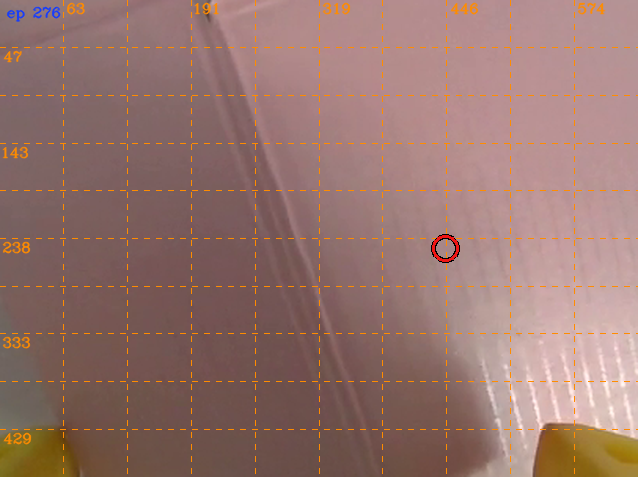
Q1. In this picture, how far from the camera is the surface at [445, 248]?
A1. About 0.094 meters

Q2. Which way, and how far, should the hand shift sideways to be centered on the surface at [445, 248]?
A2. Right by 0.023 meters

